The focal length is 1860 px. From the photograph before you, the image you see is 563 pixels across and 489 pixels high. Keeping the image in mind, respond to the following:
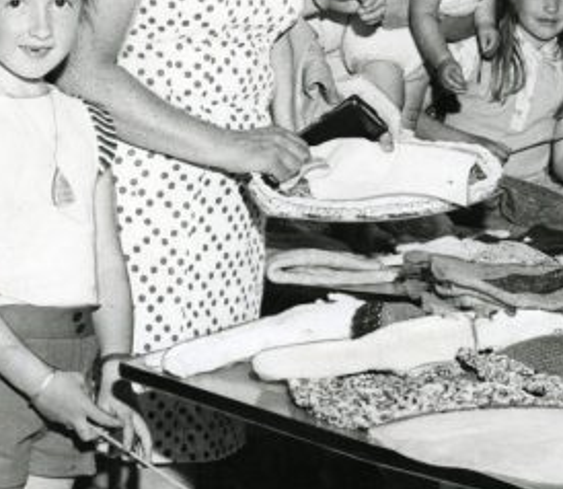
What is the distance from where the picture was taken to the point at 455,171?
3.25m

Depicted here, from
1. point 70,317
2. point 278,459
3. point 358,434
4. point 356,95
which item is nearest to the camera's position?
point 358,434

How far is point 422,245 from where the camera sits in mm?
3508

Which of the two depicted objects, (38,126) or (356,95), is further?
(356,95)

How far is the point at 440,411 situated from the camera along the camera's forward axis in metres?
2.52

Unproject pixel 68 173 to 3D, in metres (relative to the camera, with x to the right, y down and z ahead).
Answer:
(-0.33, -0.11, 2.90)

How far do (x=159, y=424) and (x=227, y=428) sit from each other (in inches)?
5.6

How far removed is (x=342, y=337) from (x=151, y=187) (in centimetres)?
50

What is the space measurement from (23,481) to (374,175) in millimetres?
808

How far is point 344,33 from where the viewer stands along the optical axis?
475 centimetres

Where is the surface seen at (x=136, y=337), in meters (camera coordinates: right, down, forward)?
(-0.25, 0.16, 3.20)

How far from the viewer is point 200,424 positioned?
3.30 m

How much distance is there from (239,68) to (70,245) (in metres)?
0.51

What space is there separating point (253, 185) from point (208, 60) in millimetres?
239

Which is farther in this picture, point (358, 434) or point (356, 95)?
point (356, 95)

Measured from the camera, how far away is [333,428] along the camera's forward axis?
8.20 feet

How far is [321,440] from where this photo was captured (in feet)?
8.16

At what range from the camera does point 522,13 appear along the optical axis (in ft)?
15.9

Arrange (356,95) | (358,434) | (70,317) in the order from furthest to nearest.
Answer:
1. (356,95)
2. (70,317)
3. (358,434)

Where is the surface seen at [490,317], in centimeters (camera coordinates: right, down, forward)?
(32, 11, 287)

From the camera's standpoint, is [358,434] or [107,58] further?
[107,58]

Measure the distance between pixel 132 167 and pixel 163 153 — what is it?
83 millimetres

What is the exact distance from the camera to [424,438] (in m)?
2.42
